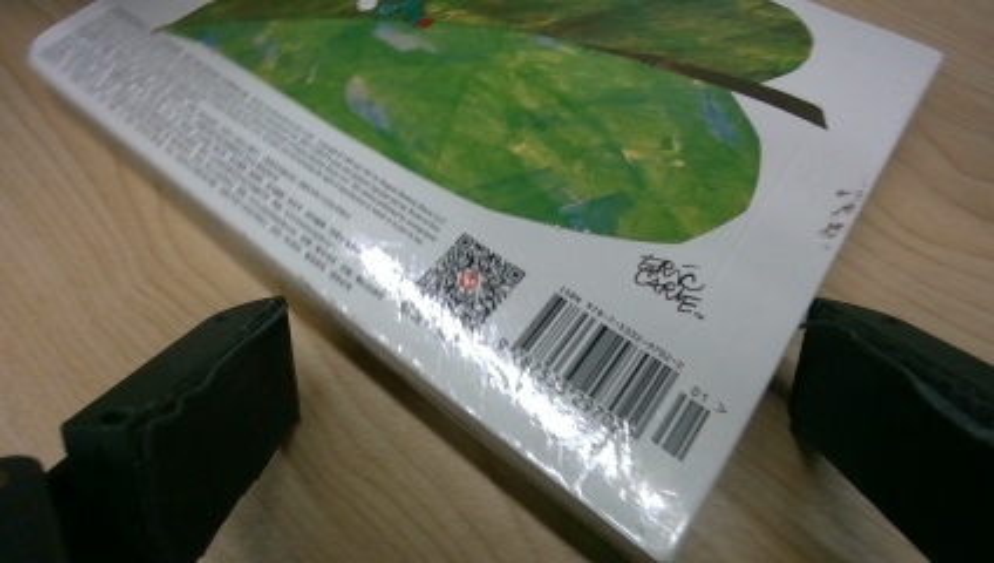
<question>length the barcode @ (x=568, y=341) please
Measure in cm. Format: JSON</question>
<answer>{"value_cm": 2.2}</answer>
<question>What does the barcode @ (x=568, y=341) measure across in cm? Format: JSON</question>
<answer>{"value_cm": 1.1}</answer>
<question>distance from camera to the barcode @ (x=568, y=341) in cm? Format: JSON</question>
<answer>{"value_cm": 7.8}</answer>
